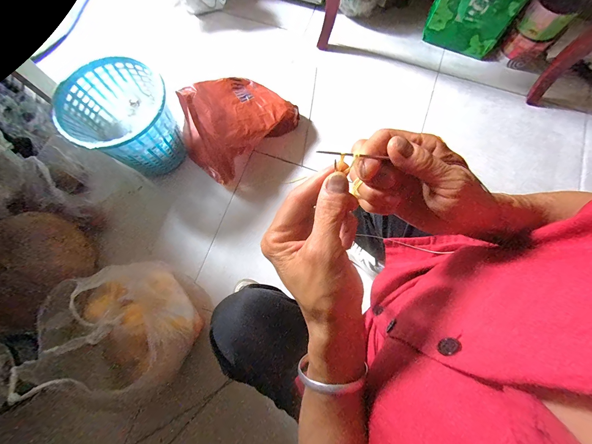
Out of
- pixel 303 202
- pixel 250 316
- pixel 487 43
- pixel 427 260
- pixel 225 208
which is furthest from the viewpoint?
pixel 487 43

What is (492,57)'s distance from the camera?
94.7 centimetres

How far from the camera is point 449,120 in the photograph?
2.909 feet

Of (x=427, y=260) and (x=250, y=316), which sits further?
(x=427, y=260)

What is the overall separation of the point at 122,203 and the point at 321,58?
0.81 meters

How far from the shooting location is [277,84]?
0.95 meters

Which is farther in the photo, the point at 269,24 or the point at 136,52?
the point at 269,24

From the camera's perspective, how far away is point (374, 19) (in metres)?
1.00

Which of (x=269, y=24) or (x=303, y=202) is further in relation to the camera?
(x=269, y=24)

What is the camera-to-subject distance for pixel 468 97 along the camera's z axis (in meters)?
0.92

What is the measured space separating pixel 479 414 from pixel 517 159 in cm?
94.9

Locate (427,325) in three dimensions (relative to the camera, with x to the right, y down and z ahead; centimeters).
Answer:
(12.0, 9.4, 24.6)

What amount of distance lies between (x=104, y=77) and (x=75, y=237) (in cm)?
44.4

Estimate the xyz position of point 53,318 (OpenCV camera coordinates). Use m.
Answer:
(-0.486, 0.194, 0.541)

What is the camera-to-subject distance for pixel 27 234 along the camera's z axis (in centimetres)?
70.3

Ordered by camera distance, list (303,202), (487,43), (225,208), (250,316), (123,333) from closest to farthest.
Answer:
(303,202)
(250,316)
(123,333)
(225,208)
(487,43)

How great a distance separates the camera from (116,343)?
57.6 centimetres

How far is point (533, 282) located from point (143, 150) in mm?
777

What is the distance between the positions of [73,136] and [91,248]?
31.9 centimetres

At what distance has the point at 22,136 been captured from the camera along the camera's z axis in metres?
0.74

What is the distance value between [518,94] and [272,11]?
937 mm

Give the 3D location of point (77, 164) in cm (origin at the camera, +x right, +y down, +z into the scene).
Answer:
(-60.6, -15.8, 74.8)

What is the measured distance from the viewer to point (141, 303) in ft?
1.88
